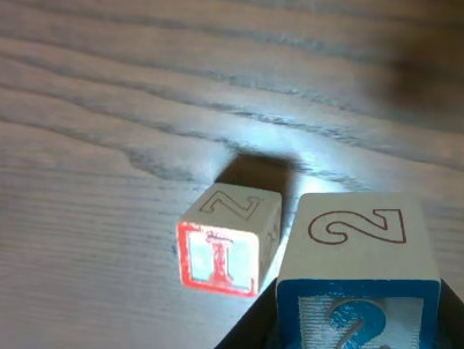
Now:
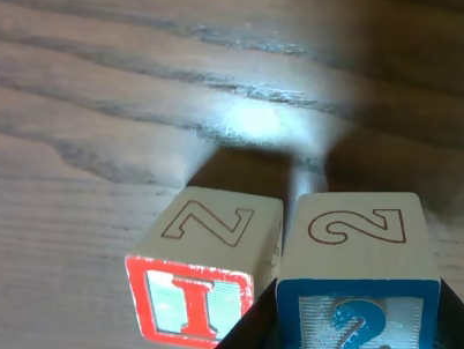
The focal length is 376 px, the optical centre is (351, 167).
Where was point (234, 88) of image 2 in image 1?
[250, 114]
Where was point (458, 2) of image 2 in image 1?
[394, 62]
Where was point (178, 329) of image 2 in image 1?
[206, 278]
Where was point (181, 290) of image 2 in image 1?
[211, 247]
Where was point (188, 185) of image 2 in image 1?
[215, 182]
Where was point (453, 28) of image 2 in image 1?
[391, 77]
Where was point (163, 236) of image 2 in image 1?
[200, 210]
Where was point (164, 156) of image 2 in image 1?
[200, 161]
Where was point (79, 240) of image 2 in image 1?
[133, 223]
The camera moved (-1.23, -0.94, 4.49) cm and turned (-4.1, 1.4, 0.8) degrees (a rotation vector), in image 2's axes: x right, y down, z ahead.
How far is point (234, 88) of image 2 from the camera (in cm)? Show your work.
Same point in image 1: (250, 114)
Lens distortion: small
Corrected for the turn = (250, 114) rotated by (4.1, -1.4, -0.8) degrees = (238, 87)
Shift in x = 238 - 234 = 4 px, too small to triangulate
Estimated depth ≈ 9.4 cm
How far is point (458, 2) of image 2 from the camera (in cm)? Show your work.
Same point in image 1: (394, 62)
Lens distortion: small
Corrected for the turn = (394, 62) rotated by (4.1, -1.4, -0.8) degrees = (384, 32)
Shift in x = 384 - 458 = -74 px
Pixels from centre = 384 - 351 = 33 px
Depth = (focal length × move right - pixels from centre × move ahead) / shift = (376 × (-1.23) - 33 × 4.49) / (-74) = (-462.48 - 148.17) / (-74) = -610.65 / (-74) = 8.3 cm
